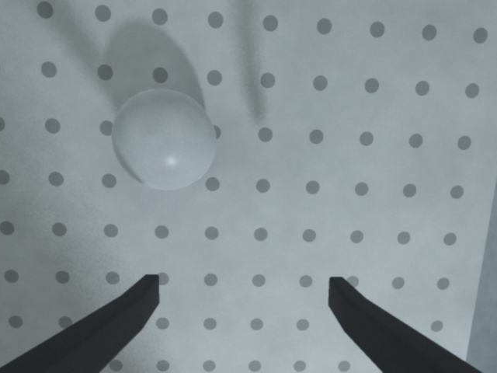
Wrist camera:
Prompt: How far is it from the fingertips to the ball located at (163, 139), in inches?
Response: 3.0 in.

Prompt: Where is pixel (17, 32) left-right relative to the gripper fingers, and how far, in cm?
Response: Left by 14.7 cm.

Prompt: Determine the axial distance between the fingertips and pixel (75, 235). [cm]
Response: 7.3 cm.

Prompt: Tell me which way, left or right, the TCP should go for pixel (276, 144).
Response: Right.

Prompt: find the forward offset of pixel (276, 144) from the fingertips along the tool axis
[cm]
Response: 7.4 cm.

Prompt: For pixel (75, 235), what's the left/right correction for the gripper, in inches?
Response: Left by 4.8 in.

